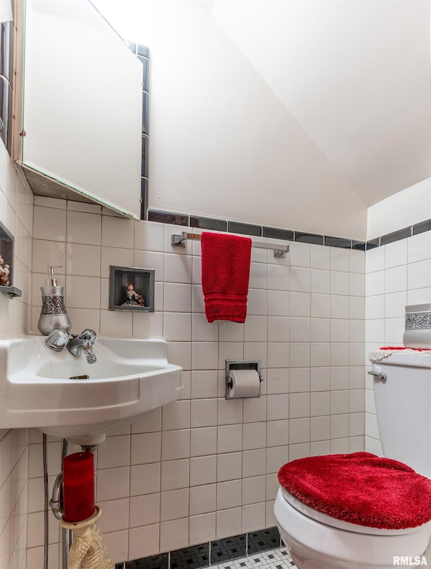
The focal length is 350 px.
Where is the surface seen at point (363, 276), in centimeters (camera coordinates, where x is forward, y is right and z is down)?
(183, 78, -4)

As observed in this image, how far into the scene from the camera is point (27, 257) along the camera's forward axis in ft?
3.83

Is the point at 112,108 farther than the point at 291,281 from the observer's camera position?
No

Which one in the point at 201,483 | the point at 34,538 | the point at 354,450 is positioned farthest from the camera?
the point at 354,450

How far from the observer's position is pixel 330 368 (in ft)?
5.62

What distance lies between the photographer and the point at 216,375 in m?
1.49

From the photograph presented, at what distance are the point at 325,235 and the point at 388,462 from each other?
1.03m

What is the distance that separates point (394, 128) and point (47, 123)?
1375 millimetres

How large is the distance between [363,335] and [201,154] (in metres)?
1.21

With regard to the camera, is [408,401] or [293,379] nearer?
[408,401]

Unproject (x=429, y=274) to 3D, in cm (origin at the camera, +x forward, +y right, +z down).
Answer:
(151, 93, -4)

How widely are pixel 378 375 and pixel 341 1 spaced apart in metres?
1.41

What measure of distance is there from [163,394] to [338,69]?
144 cm

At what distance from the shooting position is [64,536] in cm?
104

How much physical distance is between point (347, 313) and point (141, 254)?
1.07 m

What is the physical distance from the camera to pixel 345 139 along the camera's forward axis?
164 centimetres

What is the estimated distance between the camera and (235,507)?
58.7 inches

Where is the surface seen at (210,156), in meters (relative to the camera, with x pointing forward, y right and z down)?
(1.55, -0.02, -0.57)

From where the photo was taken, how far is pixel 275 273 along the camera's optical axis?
163cm

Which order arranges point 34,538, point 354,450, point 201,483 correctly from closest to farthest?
point 34,538, point 201,483, point 354,450

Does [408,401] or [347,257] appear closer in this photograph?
[408,401]

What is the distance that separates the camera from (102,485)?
129cm

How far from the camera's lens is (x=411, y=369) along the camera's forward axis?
1262mm
